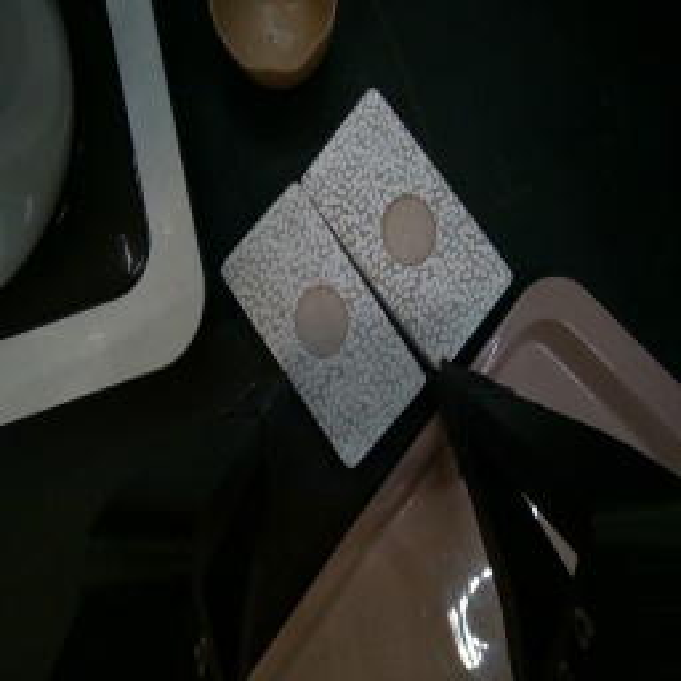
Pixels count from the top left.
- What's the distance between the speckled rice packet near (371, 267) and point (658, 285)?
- 130 mm
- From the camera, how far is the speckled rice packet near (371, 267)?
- 169 mm
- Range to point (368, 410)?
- 167 mm
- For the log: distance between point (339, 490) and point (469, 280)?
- 85 mm
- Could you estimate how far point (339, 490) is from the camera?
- 177 mm
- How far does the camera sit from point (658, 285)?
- 184 mm
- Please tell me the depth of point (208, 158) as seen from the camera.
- 184 mm
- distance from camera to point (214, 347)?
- 179 mm
